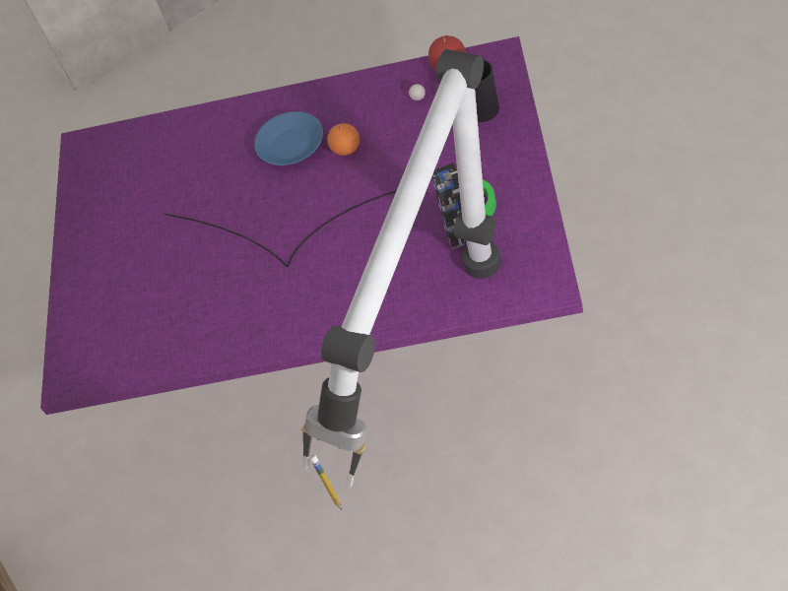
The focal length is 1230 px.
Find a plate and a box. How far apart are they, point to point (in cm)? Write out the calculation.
Plate: at (289, 138), depth: about 251.2 cm
Box: at (448, 200), depth: about 216.8 cm
Difference in the image plane: about 34.5 cm
Depth difference = 251.2 - 216.8 = 34.4 cm
Distance = sqrt(difference in the image plane^2 + depth difference^2) = sqrt(34.5^2 + 34.4^2) = 48.7 cm
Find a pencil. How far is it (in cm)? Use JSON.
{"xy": [325, 481], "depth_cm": 185.1}
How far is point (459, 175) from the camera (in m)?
2.058
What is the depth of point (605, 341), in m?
2.983
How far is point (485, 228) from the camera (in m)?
2.124
